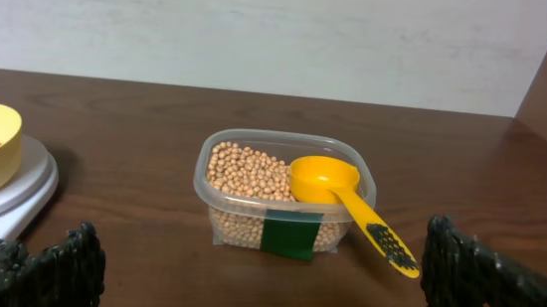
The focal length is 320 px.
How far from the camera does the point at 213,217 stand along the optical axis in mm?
277

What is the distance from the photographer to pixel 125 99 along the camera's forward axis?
1.750 ft

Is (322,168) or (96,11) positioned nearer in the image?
(322,168)

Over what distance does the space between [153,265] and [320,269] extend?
0.147 meters

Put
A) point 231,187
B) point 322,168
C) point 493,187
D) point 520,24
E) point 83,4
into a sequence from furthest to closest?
point 520,24
point 83,4
point 493,187
point 322,168
point 231,187

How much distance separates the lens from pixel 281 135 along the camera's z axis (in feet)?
1.147

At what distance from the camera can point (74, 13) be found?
1.692 ft

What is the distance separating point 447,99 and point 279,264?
1.786 feet

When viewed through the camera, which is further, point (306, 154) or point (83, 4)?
point (83, 4)

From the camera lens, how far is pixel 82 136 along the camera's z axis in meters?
0.427

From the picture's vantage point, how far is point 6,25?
0.515 meters

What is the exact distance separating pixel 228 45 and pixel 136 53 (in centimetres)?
16.5

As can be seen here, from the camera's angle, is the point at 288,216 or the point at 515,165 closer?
the point at 288,216

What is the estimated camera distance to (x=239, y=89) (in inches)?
24.15

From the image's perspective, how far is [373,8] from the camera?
1.825 ft

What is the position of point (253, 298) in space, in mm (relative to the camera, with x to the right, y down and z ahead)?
(-17, 117, 264)

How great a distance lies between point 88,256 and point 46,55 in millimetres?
616

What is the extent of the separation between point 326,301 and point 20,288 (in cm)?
24.5

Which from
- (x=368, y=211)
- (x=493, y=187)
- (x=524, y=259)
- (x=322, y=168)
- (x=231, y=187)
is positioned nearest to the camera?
(x=368, y=211)

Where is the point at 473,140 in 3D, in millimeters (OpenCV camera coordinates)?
(346, -23, 574)

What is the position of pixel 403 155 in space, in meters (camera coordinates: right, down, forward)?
(0.194, 0.003, 0.494)

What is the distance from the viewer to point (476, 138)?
58.4cm

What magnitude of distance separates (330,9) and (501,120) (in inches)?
16.73
